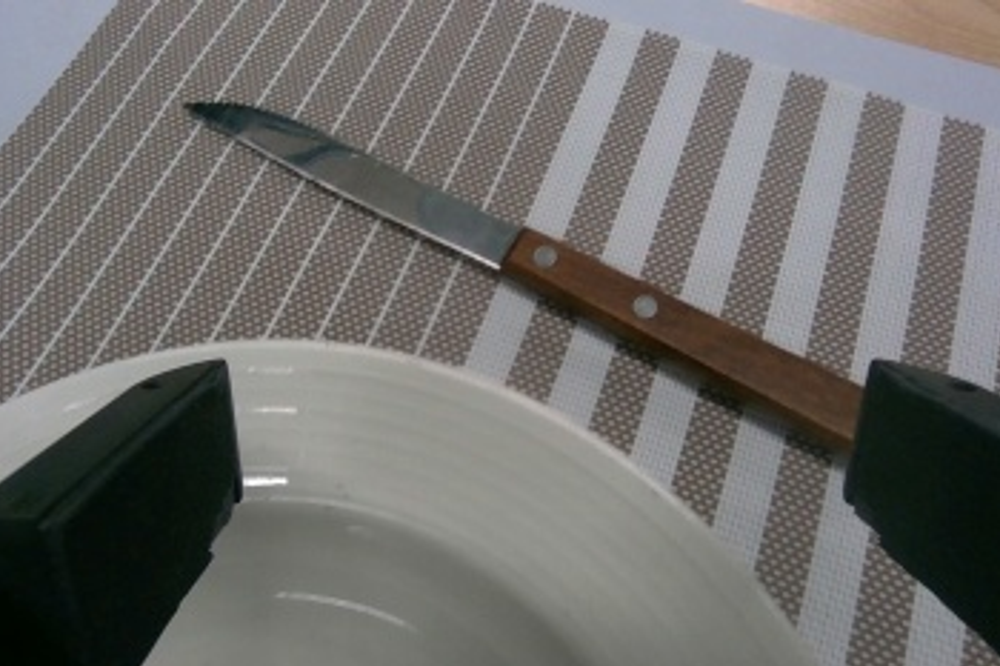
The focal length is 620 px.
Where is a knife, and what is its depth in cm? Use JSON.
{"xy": [775, 378], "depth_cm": 14.2}
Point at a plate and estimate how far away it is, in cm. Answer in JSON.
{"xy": [450, 550], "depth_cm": 11.5}
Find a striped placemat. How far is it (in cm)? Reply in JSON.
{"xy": [850, 221], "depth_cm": 16.8}
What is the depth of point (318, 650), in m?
0.12
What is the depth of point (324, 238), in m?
0.17
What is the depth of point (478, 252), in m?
0.16
